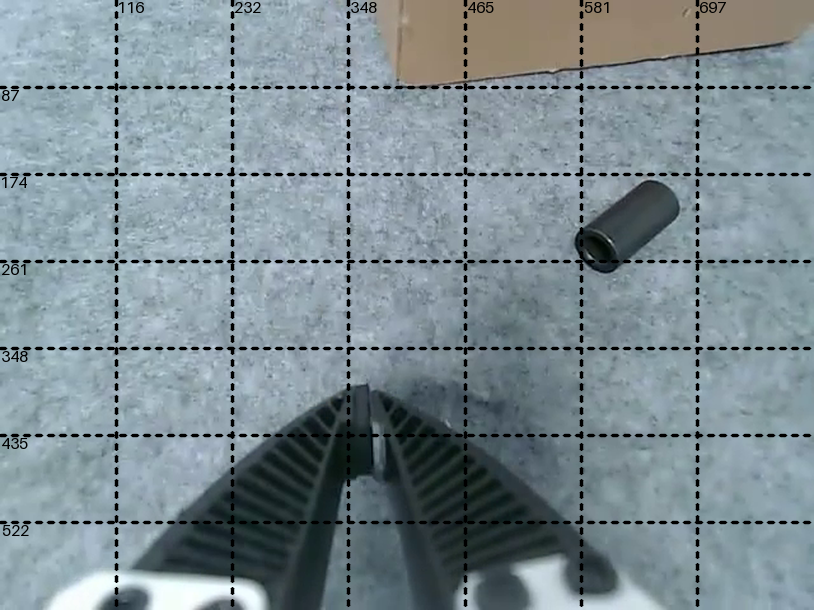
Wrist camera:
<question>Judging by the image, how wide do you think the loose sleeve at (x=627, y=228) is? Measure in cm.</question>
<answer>Around 1.7 centimetres</answer>
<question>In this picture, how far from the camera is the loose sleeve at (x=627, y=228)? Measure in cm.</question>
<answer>Around 19.3 centimetres</answer>
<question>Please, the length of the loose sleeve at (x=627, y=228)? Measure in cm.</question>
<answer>Around 3.8 centimetres</answer>
